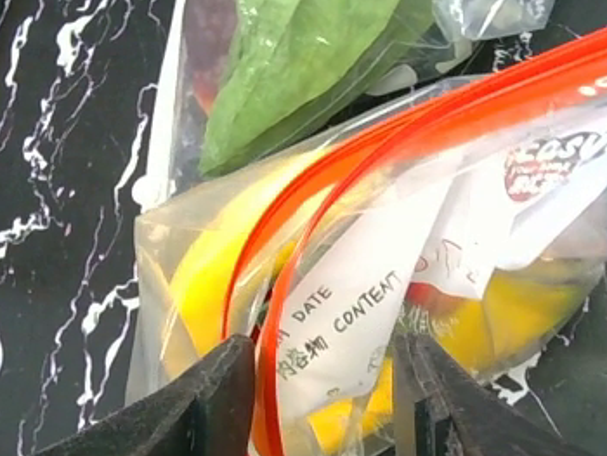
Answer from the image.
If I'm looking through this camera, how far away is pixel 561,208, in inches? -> roughly 6.8 inches
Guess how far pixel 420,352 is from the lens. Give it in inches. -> roughly 4.9 inches
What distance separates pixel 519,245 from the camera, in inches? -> roughly 7.0 inches
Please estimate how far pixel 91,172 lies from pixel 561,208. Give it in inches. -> roughly 13.6 inches
